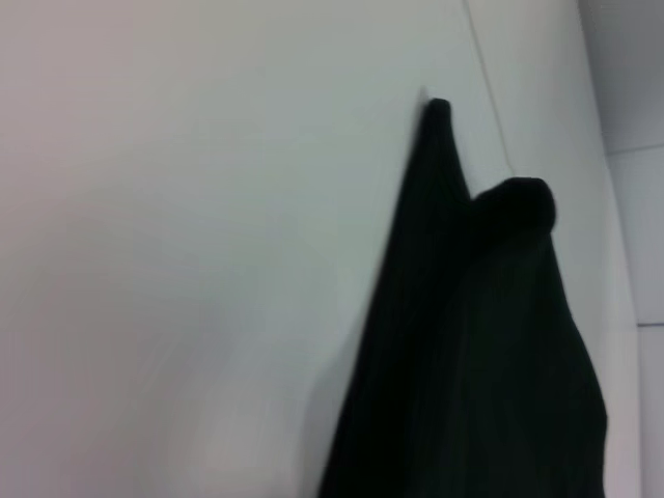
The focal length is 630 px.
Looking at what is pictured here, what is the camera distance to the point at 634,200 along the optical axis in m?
1.119

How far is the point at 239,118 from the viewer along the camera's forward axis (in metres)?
0.172

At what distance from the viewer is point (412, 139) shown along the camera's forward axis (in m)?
0.290

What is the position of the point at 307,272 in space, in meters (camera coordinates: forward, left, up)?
(0.195, 0.005, -0.006)

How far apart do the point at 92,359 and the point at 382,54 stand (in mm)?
191

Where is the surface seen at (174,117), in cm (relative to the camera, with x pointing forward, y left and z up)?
(14.9, 3.5, 3.2)

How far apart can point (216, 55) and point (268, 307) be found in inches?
2.69

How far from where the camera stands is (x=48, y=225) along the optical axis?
0.116 metres

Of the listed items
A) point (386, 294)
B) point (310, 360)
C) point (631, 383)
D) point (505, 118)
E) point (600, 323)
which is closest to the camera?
point (310, 360)

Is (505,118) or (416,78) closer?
(416,78)

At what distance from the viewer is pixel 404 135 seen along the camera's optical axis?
282mm

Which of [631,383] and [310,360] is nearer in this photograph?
[310,360]

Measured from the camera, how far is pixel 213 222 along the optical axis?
0.157 metres

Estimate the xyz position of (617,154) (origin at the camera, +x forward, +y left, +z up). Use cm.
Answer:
(108.7, -49.9, 16.9)

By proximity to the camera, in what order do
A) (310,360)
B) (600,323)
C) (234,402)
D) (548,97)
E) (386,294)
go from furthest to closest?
(600,323), (548,97), (386,294), (310,360), (234,402)

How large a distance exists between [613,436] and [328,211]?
0.722m

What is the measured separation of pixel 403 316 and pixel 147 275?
13.5cm

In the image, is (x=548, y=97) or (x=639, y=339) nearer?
(x=548, y=97)

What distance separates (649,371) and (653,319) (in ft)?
0.356

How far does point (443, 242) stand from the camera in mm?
296

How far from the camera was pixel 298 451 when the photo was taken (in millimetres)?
181

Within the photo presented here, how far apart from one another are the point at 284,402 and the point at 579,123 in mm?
731

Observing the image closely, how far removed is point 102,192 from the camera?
0.128m
